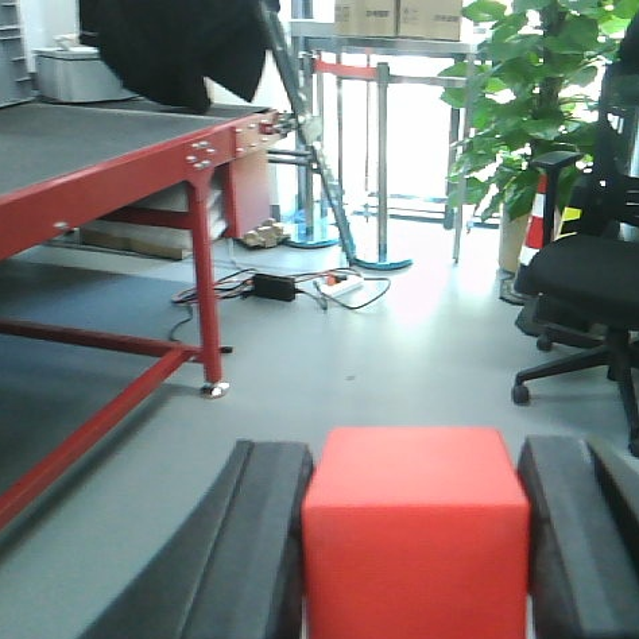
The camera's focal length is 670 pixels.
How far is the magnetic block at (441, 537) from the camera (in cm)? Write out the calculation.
Physical size ~ 3.0 cm
Edge pixels: (303, 537), (527, 537)
Apparent size = 527 - 303 = 224 px
Distance = focal length * physical size / apparent size = 670 * 3.0 / 224 = 9.0 cm
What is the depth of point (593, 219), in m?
2.128
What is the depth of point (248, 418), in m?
1.891
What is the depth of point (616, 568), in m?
0.080
